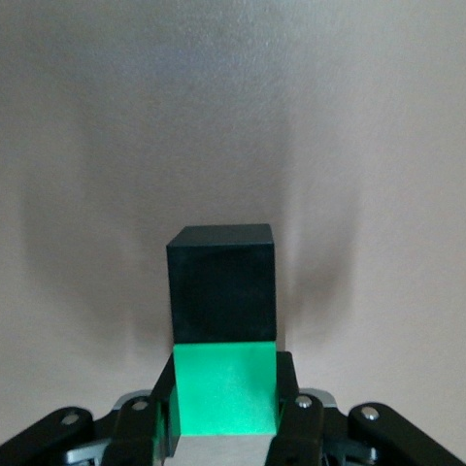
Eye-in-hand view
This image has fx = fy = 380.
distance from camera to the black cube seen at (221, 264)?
Approximately 123 millimetres.
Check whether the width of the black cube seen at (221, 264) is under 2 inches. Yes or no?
yes
